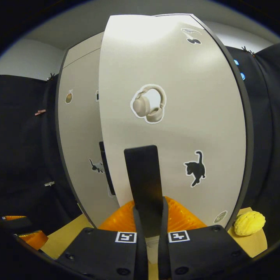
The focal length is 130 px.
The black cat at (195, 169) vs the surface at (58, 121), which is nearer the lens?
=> the black cat at (195, 169)
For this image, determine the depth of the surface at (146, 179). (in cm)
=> 12 cm
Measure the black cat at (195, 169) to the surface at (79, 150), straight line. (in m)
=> 0.24 m
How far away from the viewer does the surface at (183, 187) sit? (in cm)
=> 14 cm
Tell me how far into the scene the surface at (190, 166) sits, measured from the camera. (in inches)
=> 5 in
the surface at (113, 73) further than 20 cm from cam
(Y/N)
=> N
